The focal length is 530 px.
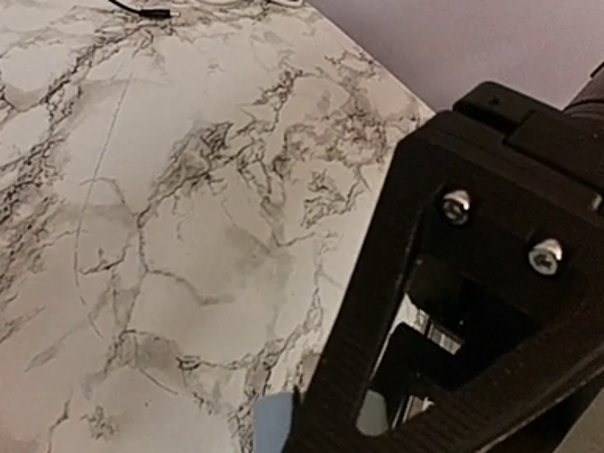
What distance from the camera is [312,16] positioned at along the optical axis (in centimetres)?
61.1

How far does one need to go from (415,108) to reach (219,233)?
372 mm

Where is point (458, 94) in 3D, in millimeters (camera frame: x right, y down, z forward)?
(201, -173, 653)

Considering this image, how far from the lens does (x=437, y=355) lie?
16.2cm

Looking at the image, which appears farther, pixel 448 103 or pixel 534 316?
pixel 448 103

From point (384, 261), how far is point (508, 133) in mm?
44

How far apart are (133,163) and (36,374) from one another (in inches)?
6.03

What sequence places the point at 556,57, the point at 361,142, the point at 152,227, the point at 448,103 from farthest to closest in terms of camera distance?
the point at 448,103 → the point at 556,57 → the point at 361,142 → the point at 152,227

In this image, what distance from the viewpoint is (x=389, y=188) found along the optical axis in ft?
0.345

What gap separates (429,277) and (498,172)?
0.051m

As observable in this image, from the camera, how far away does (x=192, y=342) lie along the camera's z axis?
279 mm

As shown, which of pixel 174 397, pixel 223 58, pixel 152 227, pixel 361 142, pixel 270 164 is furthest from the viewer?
pixel 361 142

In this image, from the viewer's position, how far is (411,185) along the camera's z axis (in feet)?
0.342

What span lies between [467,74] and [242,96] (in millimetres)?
339

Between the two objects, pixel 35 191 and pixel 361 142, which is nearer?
pixel 35 191

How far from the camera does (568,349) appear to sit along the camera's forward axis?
81 mm

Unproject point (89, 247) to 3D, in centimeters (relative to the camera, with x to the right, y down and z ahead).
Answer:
(-11.7, 1.0, 27.7)

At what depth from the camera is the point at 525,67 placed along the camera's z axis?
0.602 m

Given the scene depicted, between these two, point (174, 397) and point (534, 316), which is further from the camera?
point (174, 397)

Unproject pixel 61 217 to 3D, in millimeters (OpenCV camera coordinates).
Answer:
(-135, -6, 277)

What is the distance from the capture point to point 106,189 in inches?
11.98

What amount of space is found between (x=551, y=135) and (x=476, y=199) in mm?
28

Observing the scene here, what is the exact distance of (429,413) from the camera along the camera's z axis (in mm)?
82
